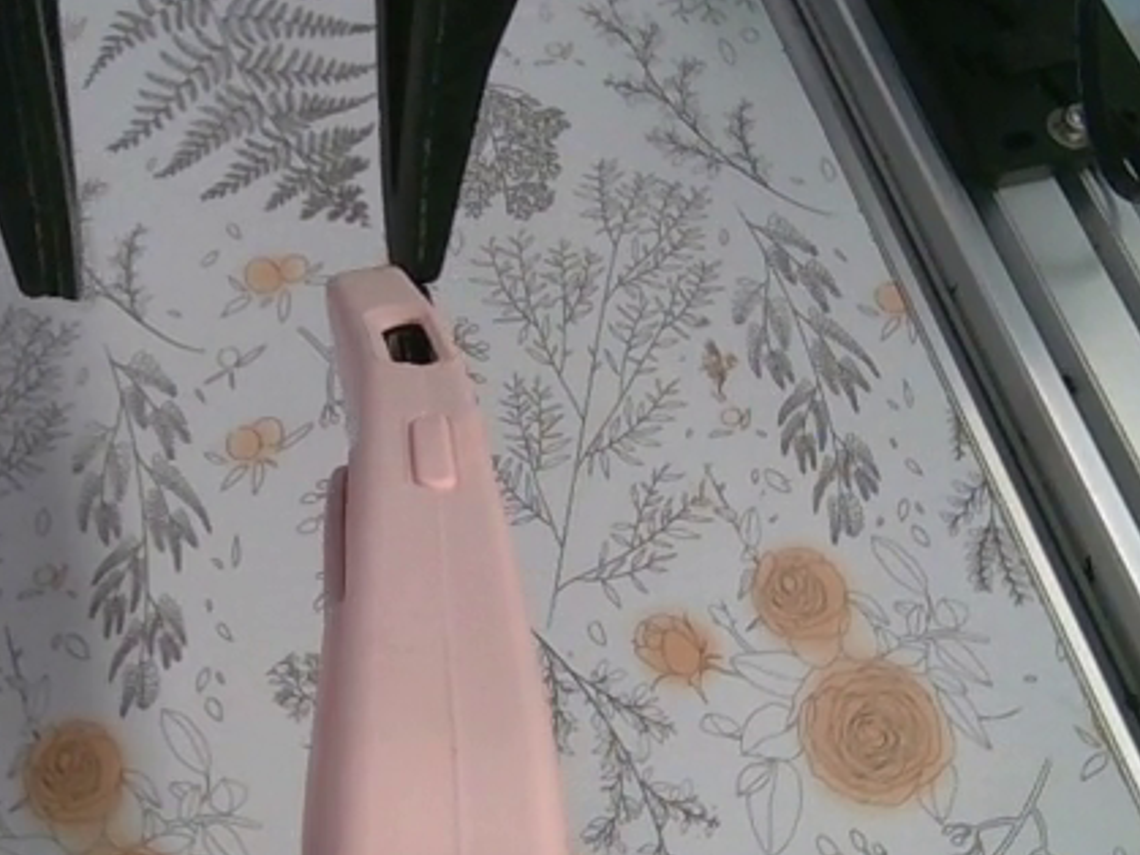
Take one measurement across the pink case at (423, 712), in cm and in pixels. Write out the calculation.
Actual size ~ 1.4 cm
Opposite edges: (319, 712), (548, 712)
Size in pixels = 548 - 319 = 229 px
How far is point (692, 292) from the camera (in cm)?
36.5
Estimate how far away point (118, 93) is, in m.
0.396
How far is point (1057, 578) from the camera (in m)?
0.330
